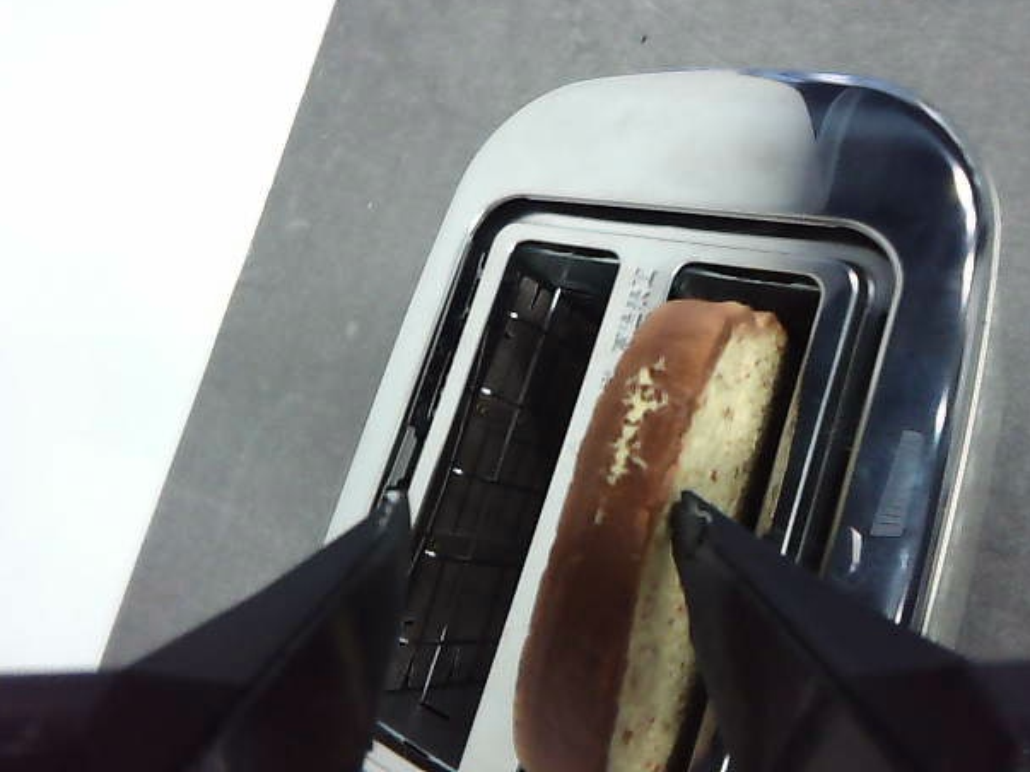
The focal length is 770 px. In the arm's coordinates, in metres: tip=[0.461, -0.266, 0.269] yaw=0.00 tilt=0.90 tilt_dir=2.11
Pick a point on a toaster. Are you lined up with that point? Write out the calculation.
Toaster: at (873, 157)
Where the gripper would land, going straight down: (620, 564)
Gap right in the image ≈ 0.049 m
Gap up in the image ≈ 0.095 m
Image right, in the arm's axes = (cos(yaw), sin(yaw)) = (cos(0.00), sin(0.00)) = (1.000, 0.000)
Image up, in the arm's axes = (-sin(yaw), cos(yaw)) = (0.000, 1.000)
Move = gap right · image right + gap up · image up = 0.049 · (1.000, 0.000) + 0.095 · (0.000, 1.000) = (0.049, 0.095) m
Target = tip + move = (0.461, -0.266) + (0.049, 0.095) = (0.510, -0.171) m
Distance to move = √(0.049² + 0.095²) = 0.107 m
Lined up (within 0.02 m)? 0.107 ≥ 0.02, so no
